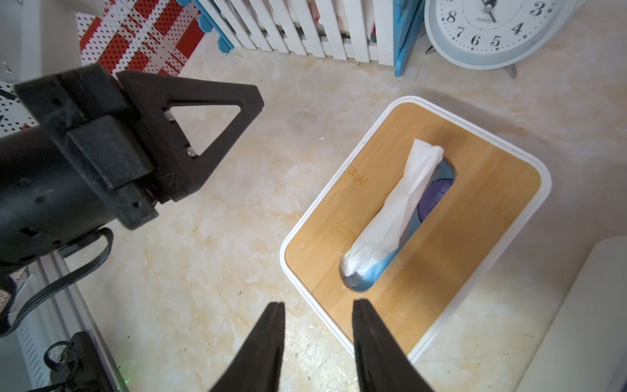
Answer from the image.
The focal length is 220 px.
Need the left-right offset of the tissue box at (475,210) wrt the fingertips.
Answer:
About 11.4 cm to the right.
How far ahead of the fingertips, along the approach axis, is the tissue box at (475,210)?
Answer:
Roughly 7.4 cm ahead of the tips.
